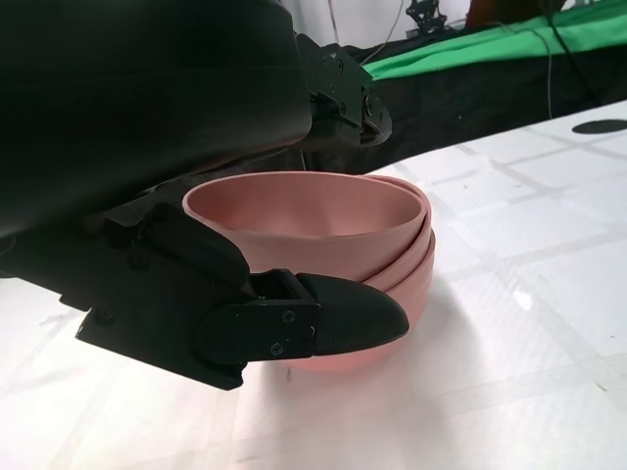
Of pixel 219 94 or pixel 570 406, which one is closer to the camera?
pixel 219 94

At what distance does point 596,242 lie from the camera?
10.35 inches

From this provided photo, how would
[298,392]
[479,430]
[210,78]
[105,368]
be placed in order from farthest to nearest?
[105,368] → [298,392] → [479,430] → [210,78]

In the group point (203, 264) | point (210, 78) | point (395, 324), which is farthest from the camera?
point (395, 324)

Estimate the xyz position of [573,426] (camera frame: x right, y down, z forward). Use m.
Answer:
(0.102, 0.077, 0.154)

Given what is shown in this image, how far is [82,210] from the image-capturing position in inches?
2.45

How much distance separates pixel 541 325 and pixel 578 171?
23.9 cm

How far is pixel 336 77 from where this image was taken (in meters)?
0.123

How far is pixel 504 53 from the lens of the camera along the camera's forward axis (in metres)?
0.673

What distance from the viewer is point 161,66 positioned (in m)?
0.062

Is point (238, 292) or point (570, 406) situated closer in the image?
point (238, 292)

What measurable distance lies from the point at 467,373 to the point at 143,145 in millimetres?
183

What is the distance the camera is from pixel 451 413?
17.2 cm

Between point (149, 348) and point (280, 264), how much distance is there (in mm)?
66

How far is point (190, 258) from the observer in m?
0.090

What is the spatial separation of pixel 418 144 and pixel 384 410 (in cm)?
62.8

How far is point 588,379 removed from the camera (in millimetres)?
172

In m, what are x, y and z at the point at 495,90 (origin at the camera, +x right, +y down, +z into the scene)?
(0.316, -0.260, 0.690)

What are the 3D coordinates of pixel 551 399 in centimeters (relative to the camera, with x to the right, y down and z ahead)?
(10.1, 7.1, 16.7)

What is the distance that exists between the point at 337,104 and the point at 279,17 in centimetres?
4.5

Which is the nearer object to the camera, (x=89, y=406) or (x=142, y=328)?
(x=142, y=328)

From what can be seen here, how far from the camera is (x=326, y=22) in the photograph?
1.631 m

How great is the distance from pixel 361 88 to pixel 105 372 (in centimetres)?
25.5
